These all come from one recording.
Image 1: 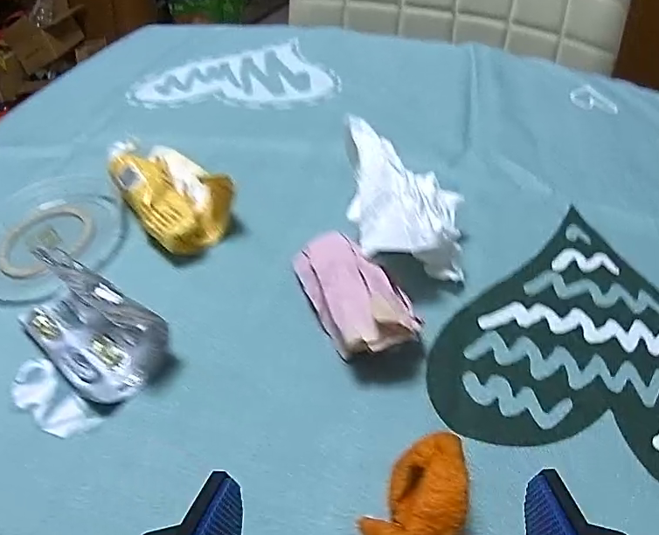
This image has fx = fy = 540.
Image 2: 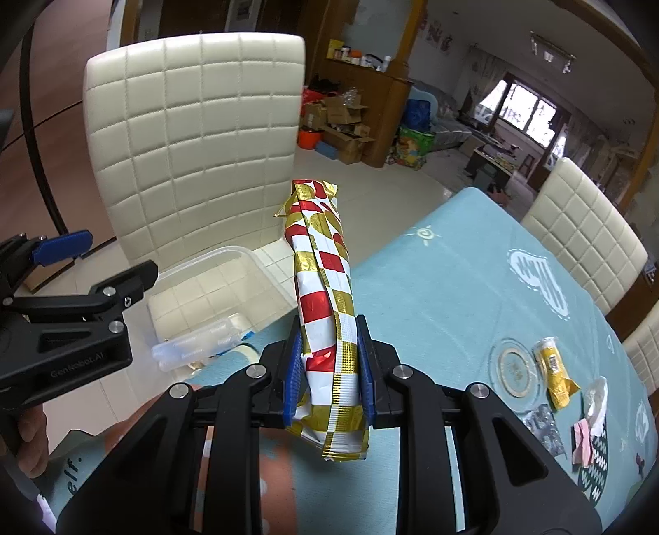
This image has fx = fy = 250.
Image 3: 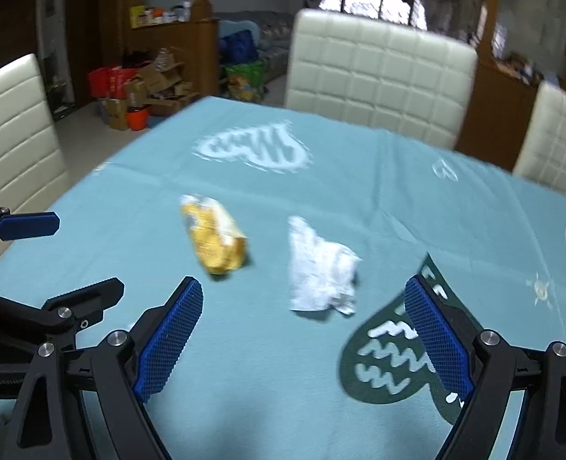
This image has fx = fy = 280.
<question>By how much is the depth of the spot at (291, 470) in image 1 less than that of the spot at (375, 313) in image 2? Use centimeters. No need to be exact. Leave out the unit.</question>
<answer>5</answer>
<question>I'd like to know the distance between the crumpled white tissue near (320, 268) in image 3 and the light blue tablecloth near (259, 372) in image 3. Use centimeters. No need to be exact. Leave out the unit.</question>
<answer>9</answer>
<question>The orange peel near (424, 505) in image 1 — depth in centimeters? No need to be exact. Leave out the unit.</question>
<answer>12</answer>
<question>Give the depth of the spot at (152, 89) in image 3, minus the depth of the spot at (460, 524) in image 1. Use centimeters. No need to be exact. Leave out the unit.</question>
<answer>175</answer>
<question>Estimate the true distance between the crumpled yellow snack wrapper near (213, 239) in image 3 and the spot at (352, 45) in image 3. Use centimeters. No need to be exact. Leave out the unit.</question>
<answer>49</answer>
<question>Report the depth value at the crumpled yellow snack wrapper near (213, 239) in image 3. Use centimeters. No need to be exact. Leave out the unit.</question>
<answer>24</answer>
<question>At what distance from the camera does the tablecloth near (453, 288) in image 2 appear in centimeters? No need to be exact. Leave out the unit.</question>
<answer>25</answer>
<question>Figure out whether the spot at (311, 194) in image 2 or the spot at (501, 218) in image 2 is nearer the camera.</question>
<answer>spot at (311, 194) in image 2</answer>
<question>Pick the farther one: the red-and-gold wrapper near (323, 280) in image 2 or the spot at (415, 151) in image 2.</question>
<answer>spot at (415, 151) in image 2</answer>
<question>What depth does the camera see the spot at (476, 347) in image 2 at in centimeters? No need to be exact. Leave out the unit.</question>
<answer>20</answer>
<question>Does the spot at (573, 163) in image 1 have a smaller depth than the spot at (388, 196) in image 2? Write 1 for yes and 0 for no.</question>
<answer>1</answer>
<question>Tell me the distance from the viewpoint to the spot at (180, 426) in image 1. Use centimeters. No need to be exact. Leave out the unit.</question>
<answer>17</answer>
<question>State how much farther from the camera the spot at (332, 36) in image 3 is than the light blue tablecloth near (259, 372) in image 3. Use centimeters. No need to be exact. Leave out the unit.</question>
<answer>29</answer>
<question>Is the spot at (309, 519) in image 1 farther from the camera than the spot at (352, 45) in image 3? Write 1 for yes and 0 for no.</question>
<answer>0</answer>
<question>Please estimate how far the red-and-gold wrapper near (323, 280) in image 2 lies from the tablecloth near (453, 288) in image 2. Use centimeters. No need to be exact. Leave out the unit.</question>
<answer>19</answer>
